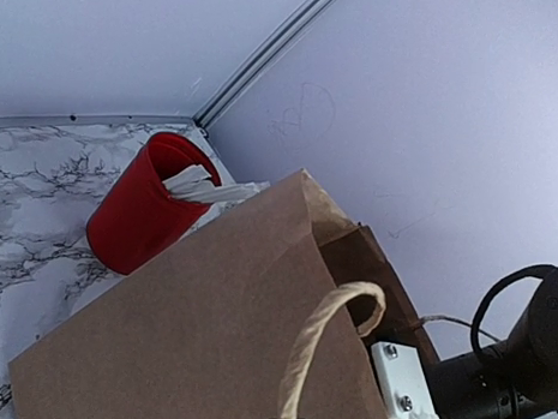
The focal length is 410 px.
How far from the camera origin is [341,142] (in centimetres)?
77.9

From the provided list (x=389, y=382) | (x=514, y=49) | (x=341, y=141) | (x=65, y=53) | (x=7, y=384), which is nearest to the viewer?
(x=389, y=382)

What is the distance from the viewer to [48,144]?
505 millimetres

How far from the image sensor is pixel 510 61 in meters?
0.615

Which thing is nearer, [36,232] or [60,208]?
[36,232]

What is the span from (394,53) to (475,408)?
66.8 centimetres

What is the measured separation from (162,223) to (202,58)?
0.409m

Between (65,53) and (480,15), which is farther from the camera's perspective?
(480,15)

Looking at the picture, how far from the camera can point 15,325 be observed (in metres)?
0.332

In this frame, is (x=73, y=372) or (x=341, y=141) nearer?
(x=73, y=372)

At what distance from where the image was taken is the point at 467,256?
698 millimetres

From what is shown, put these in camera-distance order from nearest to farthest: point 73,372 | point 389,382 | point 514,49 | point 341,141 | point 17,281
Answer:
point 389,382 → point 73,372 → point 17,281 → point 514,49 → point 341,141

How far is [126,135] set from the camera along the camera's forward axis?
64.8 centimetres

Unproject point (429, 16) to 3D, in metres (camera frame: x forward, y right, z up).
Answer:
(0.667, 0.279, 0.364)

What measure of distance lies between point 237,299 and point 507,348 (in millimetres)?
149

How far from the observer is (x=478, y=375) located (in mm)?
204

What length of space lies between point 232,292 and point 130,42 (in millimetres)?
509

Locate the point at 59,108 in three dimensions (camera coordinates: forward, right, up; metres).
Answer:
(0.560, -0.344, 0.160)

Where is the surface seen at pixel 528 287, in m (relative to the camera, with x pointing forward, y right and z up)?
(0.648, 0.465, -0.142)

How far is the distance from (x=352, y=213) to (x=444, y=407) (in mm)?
603

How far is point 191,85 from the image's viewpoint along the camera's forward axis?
771mm

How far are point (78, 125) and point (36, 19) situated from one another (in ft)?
0.674

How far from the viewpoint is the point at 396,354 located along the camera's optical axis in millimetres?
168
